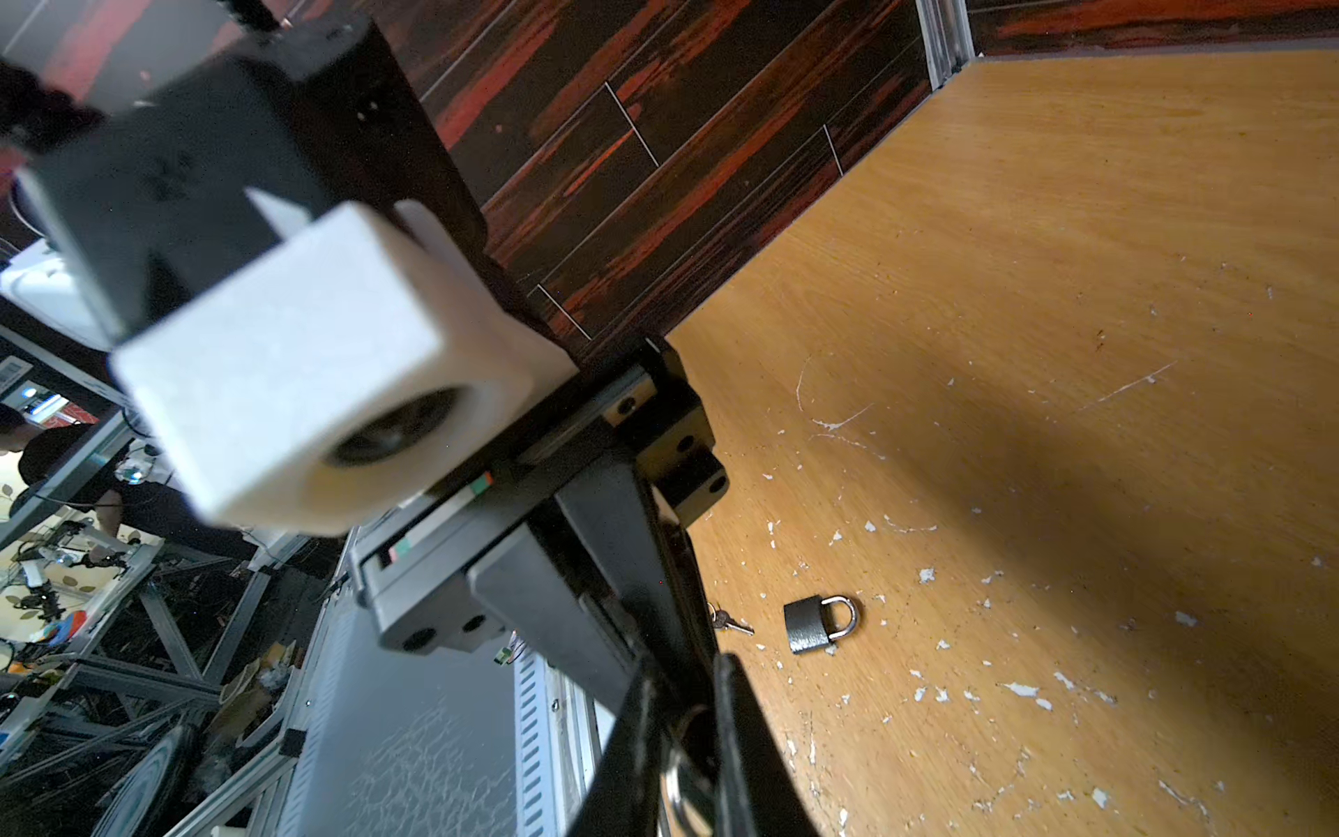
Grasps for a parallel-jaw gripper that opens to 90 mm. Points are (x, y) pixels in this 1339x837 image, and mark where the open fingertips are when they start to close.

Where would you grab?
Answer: [[817, 585], [835, 666]]

